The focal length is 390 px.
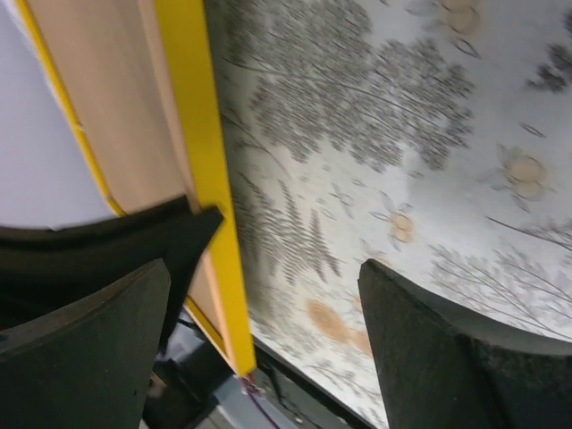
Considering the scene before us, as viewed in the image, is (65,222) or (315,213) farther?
(65,222)

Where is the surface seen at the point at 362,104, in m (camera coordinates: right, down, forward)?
(0.032, -0.046, 0.164)

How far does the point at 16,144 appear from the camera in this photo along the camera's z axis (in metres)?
0.547

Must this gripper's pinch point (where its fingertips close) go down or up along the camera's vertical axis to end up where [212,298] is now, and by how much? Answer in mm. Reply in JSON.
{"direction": "down", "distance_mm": 42}

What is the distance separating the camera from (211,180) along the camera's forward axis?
0.668 ft

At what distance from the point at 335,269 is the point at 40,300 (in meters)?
0.163

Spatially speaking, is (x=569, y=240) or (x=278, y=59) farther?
(x=278, y=59)

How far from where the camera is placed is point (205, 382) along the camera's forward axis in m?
0.491

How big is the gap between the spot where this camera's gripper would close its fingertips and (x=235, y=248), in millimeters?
105

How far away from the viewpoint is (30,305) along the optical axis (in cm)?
13.8

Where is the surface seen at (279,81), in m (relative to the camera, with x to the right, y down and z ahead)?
(-0.004, -0.066, 0.192)

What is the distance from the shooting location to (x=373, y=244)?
0.208 m

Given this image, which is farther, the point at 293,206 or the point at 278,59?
the point at 293,206

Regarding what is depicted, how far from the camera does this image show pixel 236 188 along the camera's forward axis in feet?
0.927

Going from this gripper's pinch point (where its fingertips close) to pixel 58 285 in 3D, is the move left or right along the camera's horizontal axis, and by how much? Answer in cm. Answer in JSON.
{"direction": "left", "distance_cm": 7.9}

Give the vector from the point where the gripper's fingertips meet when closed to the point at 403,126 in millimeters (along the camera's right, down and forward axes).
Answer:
(55, -55, 7)

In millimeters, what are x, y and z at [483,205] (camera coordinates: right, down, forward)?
(75, -3, 150)

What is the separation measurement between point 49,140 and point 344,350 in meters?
0.542

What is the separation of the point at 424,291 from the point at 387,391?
0.034 metres

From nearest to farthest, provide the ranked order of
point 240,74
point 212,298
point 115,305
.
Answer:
point 115,305 → point 240,74 → point 212,298

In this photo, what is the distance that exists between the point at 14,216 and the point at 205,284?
45.9 cm

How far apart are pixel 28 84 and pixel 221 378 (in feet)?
1.637

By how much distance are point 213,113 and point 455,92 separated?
0.105 metres

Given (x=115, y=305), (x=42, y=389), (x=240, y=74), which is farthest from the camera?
(x=240, y=74)

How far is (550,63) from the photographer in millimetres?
112

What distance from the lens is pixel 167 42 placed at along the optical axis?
15.2 centimetres

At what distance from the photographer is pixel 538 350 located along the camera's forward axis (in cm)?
5.9
